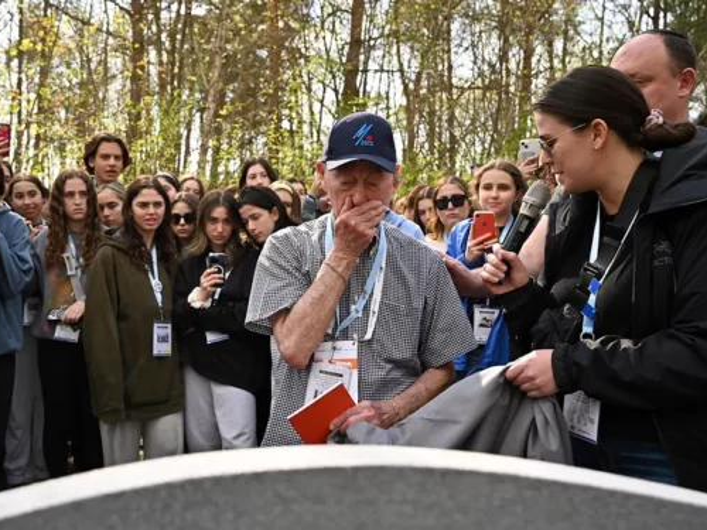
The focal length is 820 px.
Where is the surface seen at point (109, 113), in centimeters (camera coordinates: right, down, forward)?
(-486, -302, 1604)

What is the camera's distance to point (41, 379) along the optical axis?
556cm

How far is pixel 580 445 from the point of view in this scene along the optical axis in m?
2.47

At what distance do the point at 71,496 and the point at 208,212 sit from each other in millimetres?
4581

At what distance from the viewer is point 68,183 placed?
5659 millimetres

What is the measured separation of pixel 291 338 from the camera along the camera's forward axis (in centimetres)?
259

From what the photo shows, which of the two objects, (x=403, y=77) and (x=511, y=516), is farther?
(x=403, y=77)

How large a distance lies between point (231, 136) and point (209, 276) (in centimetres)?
1333

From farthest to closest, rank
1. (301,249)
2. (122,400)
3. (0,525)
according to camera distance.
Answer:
(122,400) → (301,249) → (0,525)

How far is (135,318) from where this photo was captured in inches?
206

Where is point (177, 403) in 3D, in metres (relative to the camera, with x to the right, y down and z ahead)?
(-1.14, 0.90, 5.23)

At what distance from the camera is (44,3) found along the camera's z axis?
1654 cm

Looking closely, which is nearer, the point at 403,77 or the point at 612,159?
the point at 612,159

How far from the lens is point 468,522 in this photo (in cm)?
106

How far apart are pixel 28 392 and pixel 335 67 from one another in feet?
37.4

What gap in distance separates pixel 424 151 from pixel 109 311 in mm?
12645

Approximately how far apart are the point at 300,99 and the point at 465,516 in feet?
50.5

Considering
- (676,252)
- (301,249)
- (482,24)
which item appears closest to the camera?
(676,252)

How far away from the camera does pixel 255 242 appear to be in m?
5.40

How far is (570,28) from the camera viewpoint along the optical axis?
18.5m

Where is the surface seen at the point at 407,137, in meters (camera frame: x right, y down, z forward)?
(1.14, -2.70, 17.54)

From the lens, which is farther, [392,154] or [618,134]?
[392,154]

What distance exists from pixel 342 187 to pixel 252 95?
1757 centimetres
